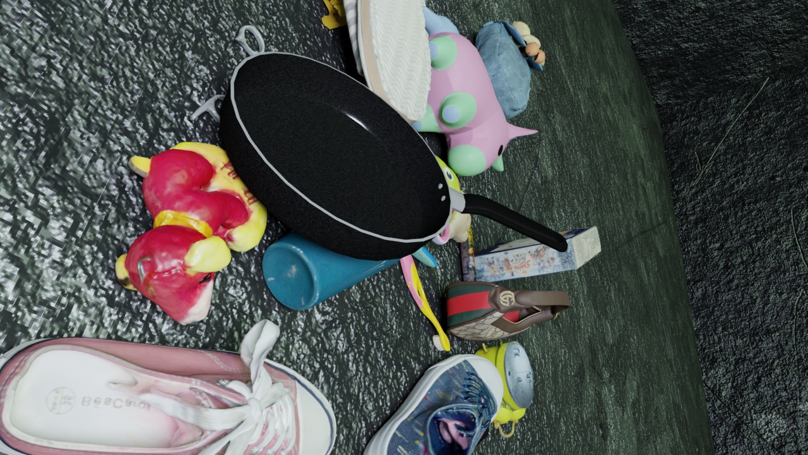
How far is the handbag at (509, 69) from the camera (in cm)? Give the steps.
Edges: (487, 21), (524, 109)
Physical size across the line of sight ≈ 15.4 cm
Size in the image = √((524 - 487)² + (109 - 21)²) = 95 px
Focal length ≈ 580 px
Depth = focal length × physical size / size in the image = 580 × 15.4 / 95 = 94.0 cm
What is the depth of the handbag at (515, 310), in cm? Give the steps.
Edges: (445, 306), (569, 306)
Physical size across the line of sight ≈ 14.7 cm
Size in the image = 569 - 445 = 124 px
Depth = focal length × physical size / size in the image = 580 × 14.7 / 124 = 68.8 cm
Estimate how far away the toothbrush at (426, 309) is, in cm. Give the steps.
Edges: (403, 256), (445, 351)
Physical size across the line of sight ≈ 11.6 cm
Size in the image = √((445 - 403)² + (351 - 256)²) = 104 px
Depth = focal length × physical size / size in the image = 580 × 11.6 / 104 = 64.7 cm
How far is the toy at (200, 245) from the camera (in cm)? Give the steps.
Edges: (189, 142), (189, 324)
Physical size across the line of sight ≈ 12.2 cm
Size in the image = 324 - 142 = 182 px
Depth = focal length × physical size / size in the image = 580 × 12.2 / 182 = 38.9 cm
